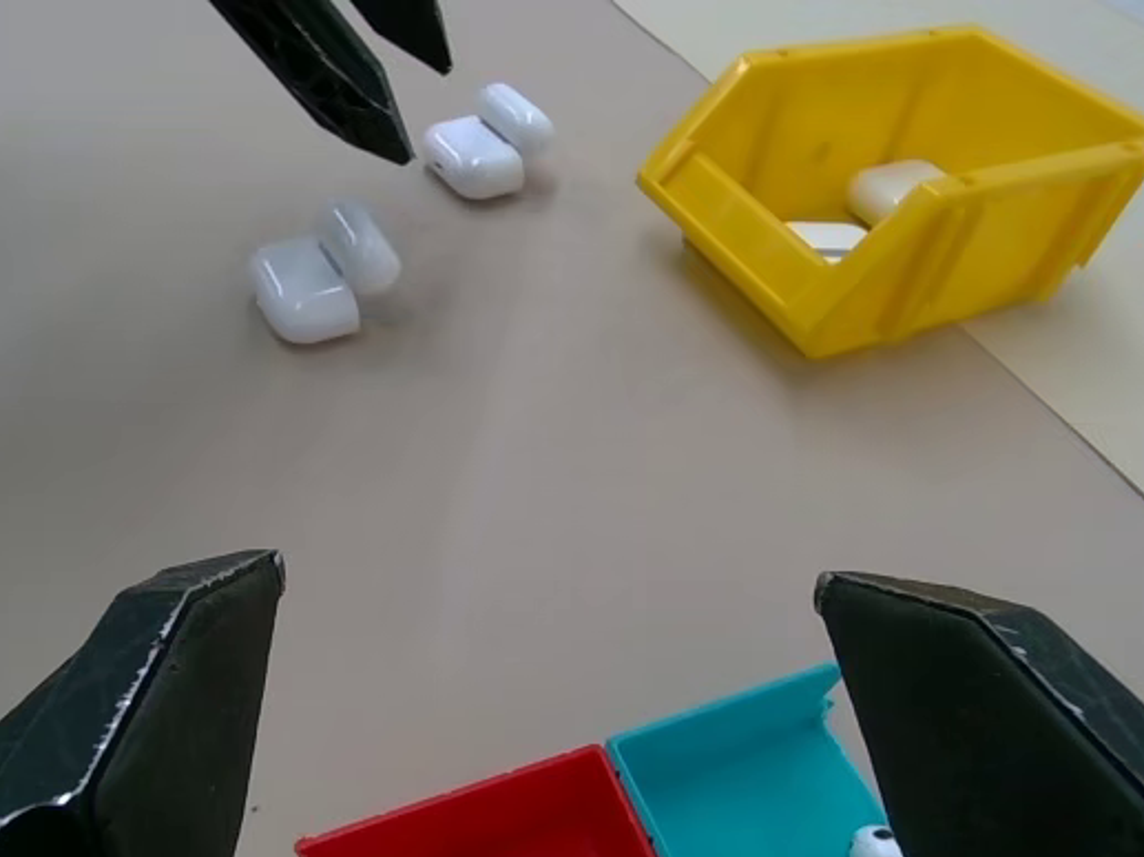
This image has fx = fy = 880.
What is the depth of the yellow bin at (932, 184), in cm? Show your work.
True size ~ 15.2 cm
Opposite edges: (789, 49), (1048, 294)
Size in the image = sqrt((1048 - 789)**2 + (294 - 49)**2) = 357 px
Distance from the camera = focal length * true size / size in the image = 880 * 15.2 / 357 = 37.5 cm
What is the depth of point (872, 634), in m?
0.090
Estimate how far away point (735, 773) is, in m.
0.229
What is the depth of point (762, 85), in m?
0.362
